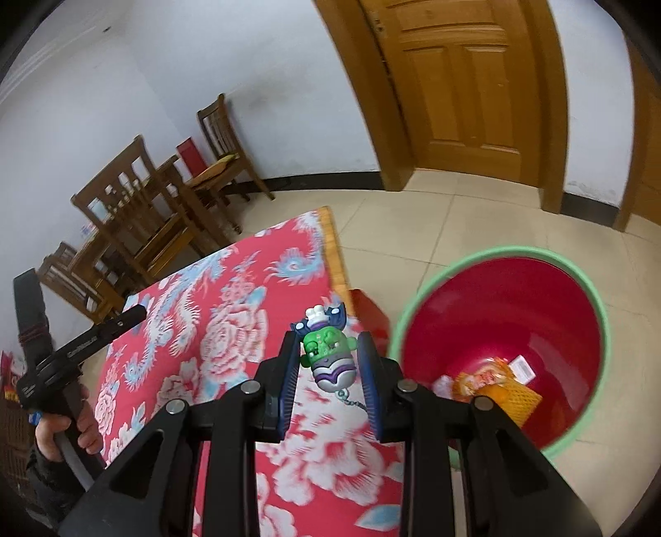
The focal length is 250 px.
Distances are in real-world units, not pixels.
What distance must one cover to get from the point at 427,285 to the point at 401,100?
1.331 m

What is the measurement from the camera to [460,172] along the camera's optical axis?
4.124 feet

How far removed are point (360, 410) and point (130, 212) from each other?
46.87 inches

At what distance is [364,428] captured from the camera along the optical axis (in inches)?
7.02

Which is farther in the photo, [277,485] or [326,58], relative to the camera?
[326,58]

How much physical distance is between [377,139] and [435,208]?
0.460 m

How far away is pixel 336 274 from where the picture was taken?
1.021ft

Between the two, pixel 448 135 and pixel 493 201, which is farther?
pixel 448 135

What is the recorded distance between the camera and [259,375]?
88 mm

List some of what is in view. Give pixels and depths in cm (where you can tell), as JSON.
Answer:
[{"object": "toy keychain", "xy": [328, 351], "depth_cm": 11.1}, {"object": "bin", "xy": [594, 298]}]

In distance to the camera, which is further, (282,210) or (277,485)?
(282,210)

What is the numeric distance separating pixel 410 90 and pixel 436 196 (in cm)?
61.3

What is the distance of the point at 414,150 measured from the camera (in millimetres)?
1347

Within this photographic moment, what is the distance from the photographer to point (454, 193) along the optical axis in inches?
46.29

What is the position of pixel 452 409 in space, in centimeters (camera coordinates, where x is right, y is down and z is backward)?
(4.1, 4.5, -6.8)

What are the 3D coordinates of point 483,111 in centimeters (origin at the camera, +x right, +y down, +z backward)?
(77.8, -81.3, -89.9)

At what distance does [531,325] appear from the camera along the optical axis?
28.6 cm

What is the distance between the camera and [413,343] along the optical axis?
0.890ft
